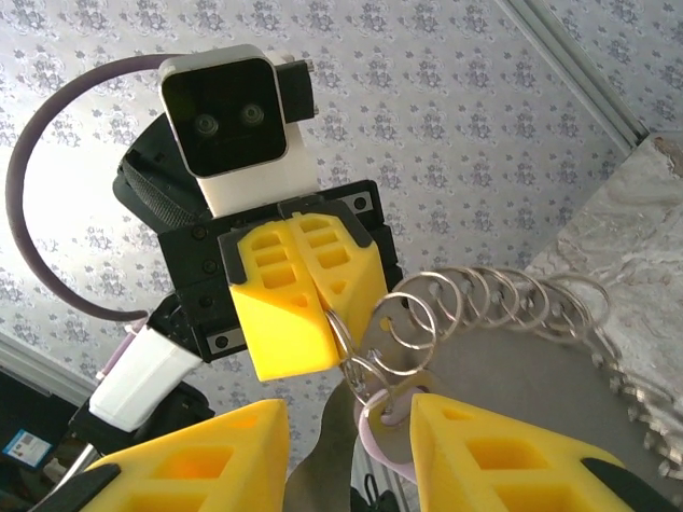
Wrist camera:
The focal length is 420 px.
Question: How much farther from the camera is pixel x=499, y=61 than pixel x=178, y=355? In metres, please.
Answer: About 0.384m.

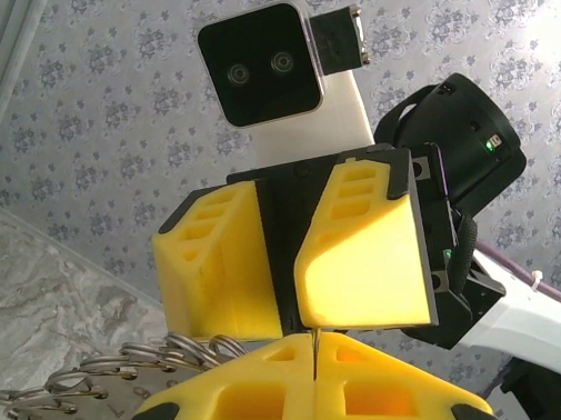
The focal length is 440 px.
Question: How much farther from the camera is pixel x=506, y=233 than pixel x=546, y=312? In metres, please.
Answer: About 0.372m.

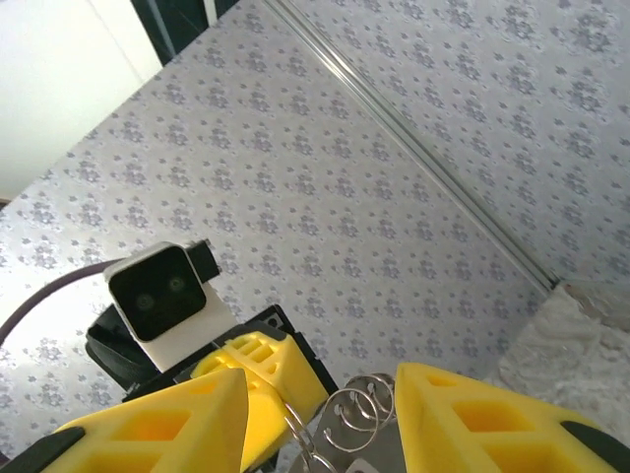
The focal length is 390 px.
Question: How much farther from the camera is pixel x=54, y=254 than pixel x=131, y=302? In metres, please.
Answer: About 0.533m.

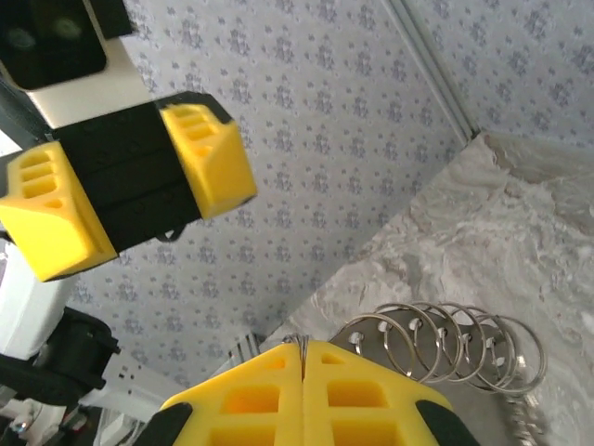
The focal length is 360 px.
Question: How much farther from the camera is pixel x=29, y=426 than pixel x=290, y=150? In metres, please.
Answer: About 0.390m.

